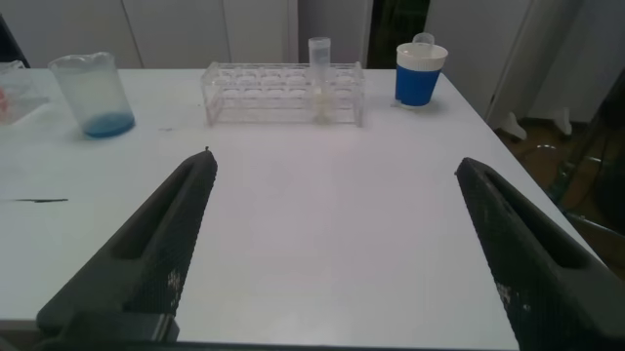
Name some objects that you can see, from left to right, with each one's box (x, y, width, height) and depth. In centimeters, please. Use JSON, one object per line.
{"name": "clear plastic beaker", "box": [49, 53, 86, 85], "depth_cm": 42.0}
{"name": "plastic test tube", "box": [309, 37, 22, 86], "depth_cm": 45.5}
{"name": "blue and white cup", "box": [396, 33, 52, 75], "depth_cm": 47.7}

